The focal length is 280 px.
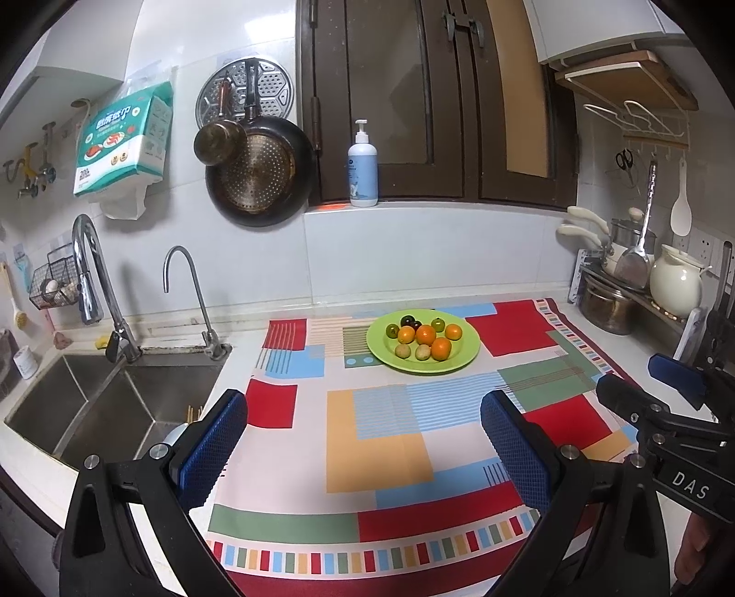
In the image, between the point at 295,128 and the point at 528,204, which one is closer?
the point at 295,128

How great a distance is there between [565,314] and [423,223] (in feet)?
1.501

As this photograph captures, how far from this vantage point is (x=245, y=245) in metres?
0.549

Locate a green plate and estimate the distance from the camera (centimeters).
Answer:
(469,345), 50.2 centimeters

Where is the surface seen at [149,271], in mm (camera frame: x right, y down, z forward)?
(-524, -99, 539)

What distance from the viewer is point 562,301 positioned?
67.0 centimetres

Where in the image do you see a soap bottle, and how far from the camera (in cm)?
(363, 166), 50.5 cm

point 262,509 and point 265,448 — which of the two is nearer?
point 262,509

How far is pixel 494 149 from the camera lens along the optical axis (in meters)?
0.552

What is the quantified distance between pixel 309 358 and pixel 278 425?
0.164m

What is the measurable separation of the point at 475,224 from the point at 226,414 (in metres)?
0.615

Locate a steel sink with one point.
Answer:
(92,404)

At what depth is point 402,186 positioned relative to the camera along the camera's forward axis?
589 millimetres

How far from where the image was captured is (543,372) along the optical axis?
0.430m

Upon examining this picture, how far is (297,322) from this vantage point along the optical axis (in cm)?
60.7

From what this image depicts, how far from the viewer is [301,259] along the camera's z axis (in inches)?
22.75

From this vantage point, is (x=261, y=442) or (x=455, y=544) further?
(x=261, y=442)

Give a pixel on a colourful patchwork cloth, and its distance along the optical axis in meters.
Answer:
[386, 441], 0.341 meters

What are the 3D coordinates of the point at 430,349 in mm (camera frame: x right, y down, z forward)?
(117, 67, 487)

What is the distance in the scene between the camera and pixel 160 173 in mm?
414

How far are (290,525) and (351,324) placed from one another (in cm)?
42.7
